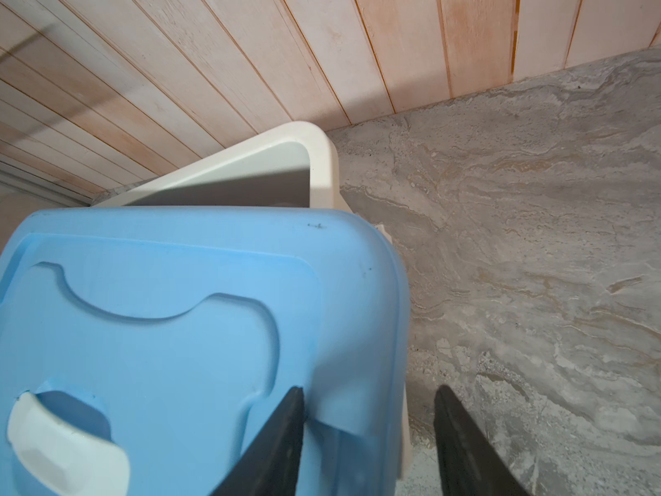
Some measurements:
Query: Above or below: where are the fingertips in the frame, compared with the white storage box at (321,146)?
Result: below
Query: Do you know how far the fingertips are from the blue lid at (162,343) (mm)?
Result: 106 millimeters
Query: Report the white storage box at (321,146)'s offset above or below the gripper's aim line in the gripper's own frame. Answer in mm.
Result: 64 millimeters up
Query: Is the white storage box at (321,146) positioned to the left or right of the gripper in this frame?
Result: left
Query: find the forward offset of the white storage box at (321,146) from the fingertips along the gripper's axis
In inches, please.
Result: 3.7 inches
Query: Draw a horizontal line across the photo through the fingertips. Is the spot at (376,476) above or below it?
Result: below
